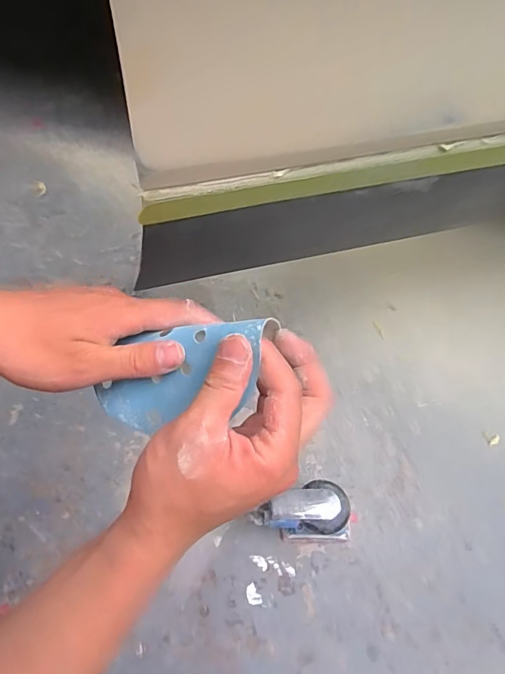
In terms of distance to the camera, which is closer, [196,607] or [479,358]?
[196,607]

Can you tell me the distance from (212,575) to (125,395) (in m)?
0.414

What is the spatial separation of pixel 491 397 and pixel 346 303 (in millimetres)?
274

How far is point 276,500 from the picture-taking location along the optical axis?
57.3 cm

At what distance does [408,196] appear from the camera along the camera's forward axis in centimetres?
35.4

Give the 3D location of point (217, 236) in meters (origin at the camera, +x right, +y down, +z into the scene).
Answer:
(-0.027, -0.070, 0.329)

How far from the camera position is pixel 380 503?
66.9 cm

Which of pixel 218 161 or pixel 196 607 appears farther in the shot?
pixel 196 607

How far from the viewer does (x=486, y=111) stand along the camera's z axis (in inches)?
11.51

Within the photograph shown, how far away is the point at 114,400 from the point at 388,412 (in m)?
0.535

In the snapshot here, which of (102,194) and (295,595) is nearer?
(295,595)

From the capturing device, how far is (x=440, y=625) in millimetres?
601

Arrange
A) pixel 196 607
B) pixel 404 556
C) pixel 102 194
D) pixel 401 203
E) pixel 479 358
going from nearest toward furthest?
pixel 401 203
pixel 196 607
pixel 404 556
pixel 479 358
pixel 102 194

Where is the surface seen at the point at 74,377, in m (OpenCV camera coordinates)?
(-0.107, 0.024, 0.262)

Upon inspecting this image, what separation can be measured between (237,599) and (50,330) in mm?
498

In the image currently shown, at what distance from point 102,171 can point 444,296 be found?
2.424 ft

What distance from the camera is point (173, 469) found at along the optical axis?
0.229 meters

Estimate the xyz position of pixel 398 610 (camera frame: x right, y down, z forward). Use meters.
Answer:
(0.194, 0.368, 0.604)

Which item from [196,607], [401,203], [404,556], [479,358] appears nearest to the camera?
[401,203]

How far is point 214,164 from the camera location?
25.8 cm

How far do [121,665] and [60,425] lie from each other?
0.345 metres

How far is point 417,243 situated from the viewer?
825 millimetres

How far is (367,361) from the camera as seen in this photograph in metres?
0.804
